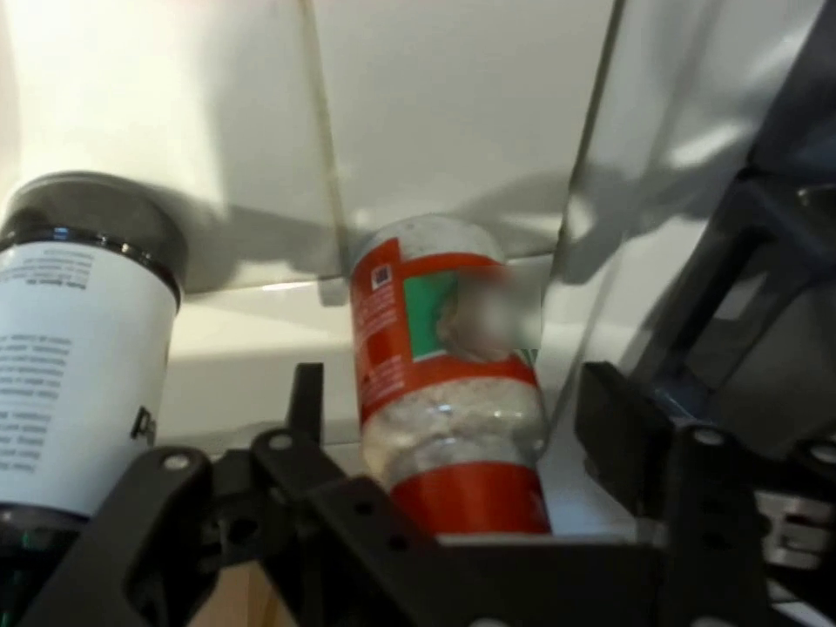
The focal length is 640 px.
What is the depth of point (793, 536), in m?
0.115
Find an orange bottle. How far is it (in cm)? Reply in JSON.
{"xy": [443, 393], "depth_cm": 13.7}
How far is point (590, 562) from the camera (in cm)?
9.2
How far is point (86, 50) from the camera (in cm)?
12.8
